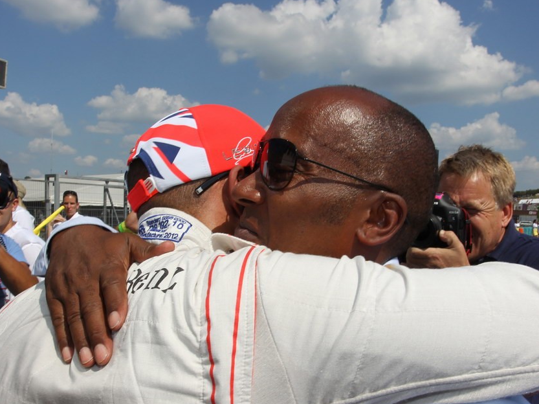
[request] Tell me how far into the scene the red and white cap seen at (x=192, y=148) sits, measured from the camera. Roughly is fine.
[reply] Approximately 874 mm.
